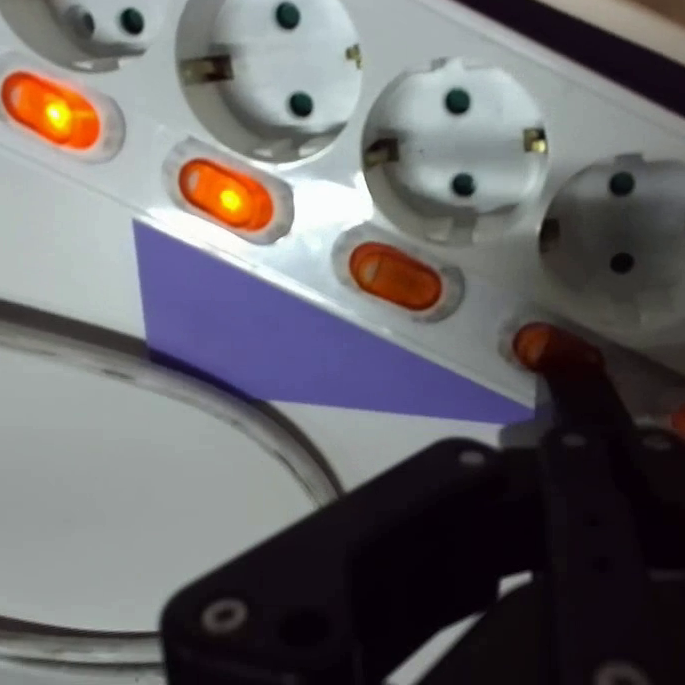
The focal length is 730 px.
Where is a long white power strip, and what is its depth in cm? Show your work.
Position in the image: (432, 141)
Opposite edges: (429, 358), (571, 62)
Size in pixels = √((571 - 429)² + (358 - 62)²) = 328 px
True size ≈ 7.2 cm
Depth = focal length × true size / size in pixels = 730 × 7.2 / 328 = 16.0 cm
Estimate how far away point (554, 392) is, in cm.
15.1
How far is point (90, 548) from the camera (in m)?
0.257
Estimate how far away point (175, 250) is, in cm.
20.9
